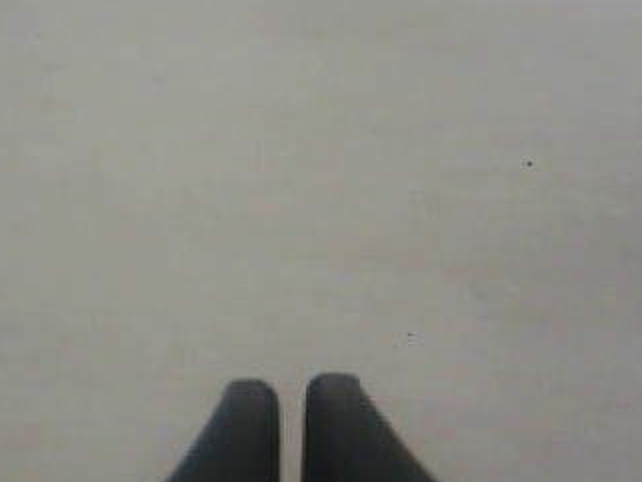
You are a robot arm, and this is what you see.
Q: The spot at x=479, y=275 vs the spot at x=281, y=11, which is nearer the lens?
[A] the spot at x=479, y=275
[B] the spot at x=281, y=11
A: [A] the spot at x=479, y=275
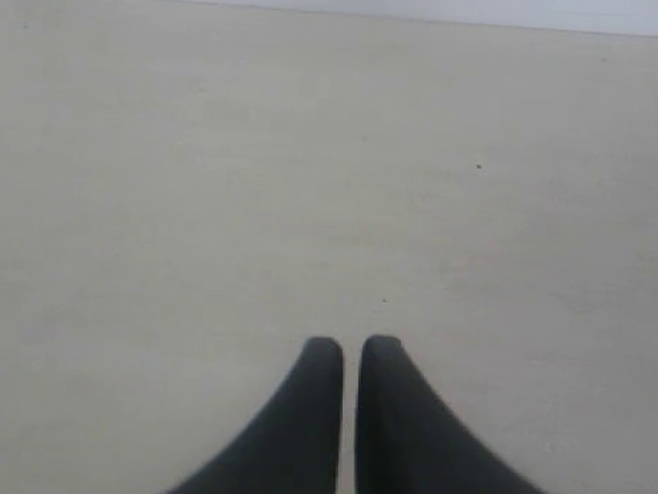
Q: The spot at x=122, y=261 vs the spot at x=436, y=459, which is nearer the lens?
[A] the spot at x=436, y=459
[B] the spot at x=122, y=261
A: [A] the spot at x=436, y=459
